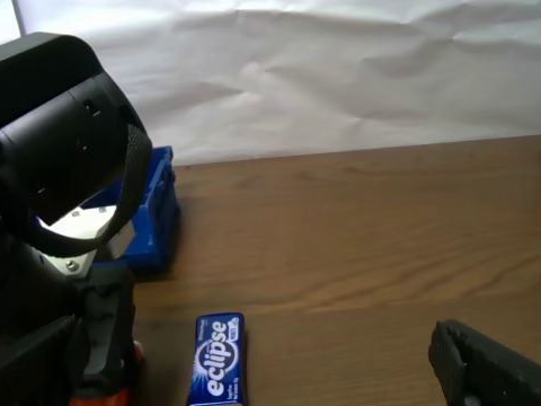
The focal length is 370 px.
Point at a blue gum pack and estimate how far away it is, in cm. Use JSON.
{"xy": [218, 360], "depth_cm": 25.8}
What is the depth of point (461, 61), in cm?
54.3
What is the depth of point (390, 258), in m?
0.38
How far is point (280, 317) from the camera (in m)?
0.32
